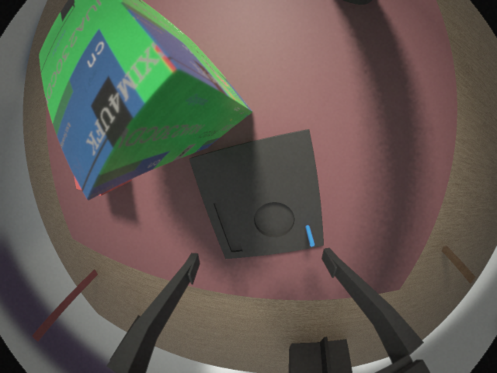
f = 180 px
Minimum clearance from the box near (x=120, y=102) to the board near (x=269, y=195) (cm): 0.6cm
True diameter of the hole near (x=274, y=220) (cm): 5.3cm
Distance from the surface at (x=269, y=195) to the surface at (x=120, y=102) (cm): 19.1cm
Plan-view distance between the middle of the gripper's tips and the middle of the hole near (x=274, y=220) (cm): 1.7cm
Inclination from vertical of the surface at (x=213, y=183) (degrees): 90 degrees
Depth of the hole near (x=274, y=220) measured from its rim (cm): 0.7cm
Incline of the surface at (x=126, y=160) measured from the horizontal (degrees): 90 degrees
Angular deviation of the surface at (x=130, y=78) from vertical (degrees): 90 degrees
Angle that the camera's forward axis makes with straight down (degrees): 21 degrees
